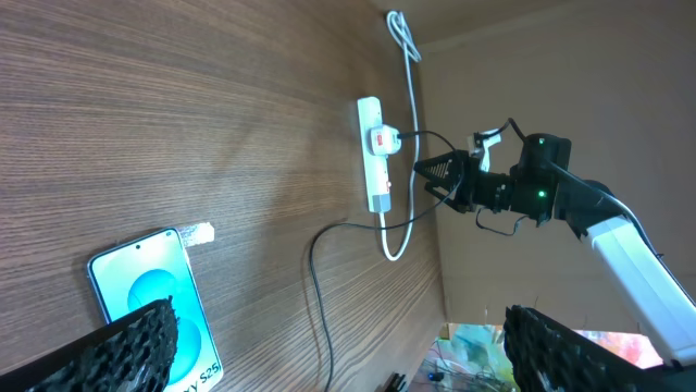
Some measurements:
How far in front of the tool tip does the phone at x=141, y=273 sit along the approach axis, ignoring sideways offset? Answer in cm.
13.8cm forward.
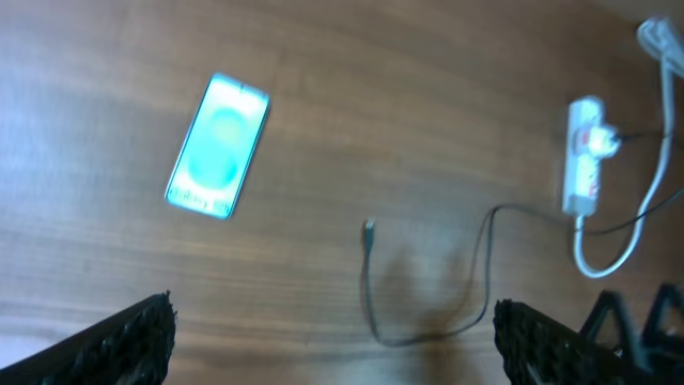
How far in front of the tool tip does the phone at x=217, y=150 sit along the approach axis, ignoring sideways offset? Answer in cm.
29.6cm forward.
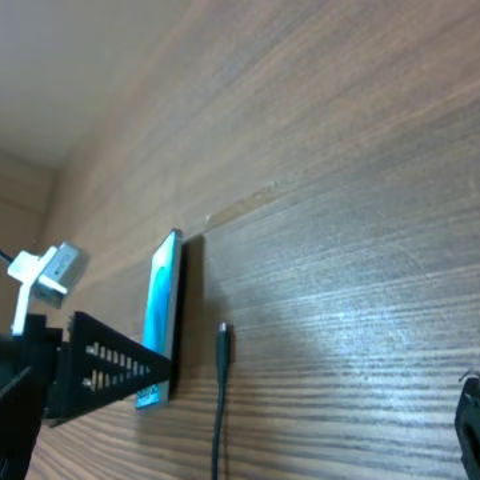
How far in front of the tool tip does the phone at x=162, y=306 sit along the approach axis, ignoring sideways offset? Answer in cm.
23.4cm forward.
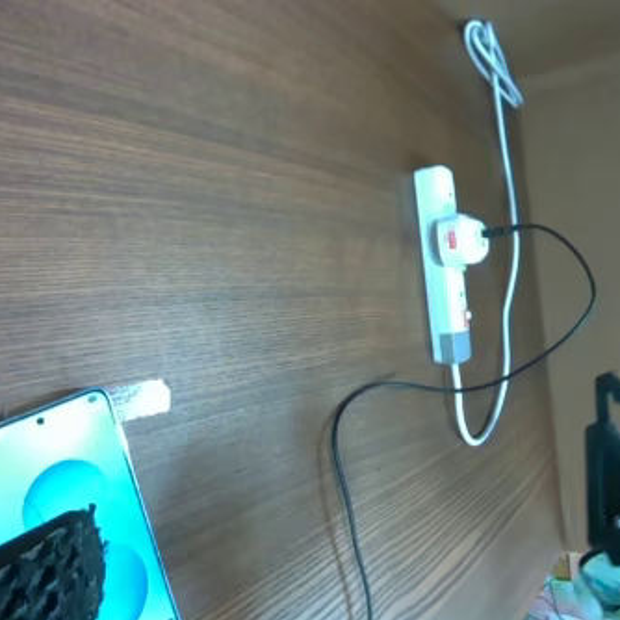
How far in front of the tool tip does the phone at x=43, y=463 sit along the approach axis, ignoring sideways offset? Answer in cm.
13.9cm forward.
